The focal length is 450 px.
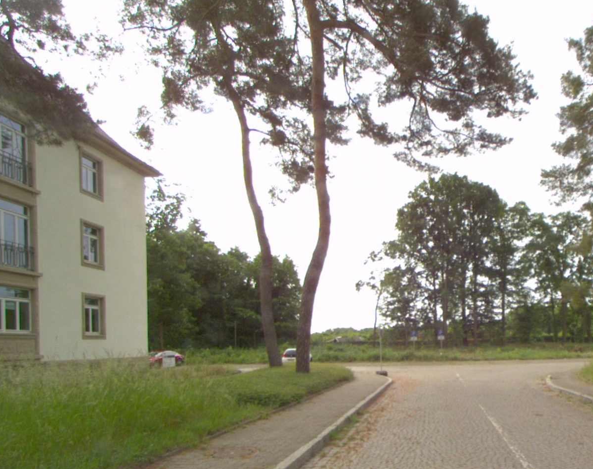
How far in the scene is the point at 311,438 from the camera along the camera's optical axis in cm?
761

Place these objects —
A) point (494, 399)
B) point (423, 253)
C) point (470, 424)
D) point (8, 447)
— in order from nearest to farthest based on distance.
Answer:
point (8, 447)
point (470, 424)
point (494, 399)
point (423, 253)

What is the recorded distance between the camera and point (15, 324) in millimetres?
23227

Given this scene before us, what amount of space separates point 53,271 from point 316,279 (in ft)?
42.9

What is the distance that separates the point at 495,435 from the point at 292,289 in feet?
212

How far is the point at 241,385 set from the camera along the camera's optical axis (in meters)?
12.6

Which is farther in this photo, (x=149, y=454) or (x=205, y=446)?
(x=205, y=446)

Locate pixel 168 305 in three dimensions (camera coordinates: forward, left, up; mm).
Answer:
(58441, 13821, -8588)

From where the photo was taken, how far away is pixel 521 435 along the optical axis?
7.00 m

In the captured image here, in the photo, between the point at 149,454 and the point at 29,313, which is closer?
the point at 149,454

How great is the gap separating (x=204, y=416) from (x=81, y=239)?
1938 centimetres

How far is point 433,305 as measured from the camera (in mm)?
74493

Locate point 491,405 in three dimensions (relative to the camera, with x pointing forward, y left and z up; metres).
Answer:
(10.68, -5.09, -4.38)

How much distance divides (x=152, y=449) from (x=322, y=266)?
11016 mm

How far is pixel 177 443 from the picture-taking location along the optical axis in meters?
6.91

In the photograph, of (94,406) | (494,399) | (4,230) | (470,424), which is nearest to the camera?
(94,406)

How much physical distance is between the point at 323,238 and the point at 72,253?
13.8 meters

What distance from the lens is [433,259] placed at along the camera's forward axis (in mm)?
72088

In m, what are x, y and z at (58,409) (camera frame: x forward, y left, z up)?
(6.62, 2.93, -2.29)

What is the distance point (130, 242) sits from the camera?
1160 inches

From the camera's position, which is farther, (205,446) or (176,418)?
(176,418)

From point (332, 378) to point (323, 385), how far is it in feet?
5.91

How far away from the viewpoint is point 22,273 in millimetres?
22528
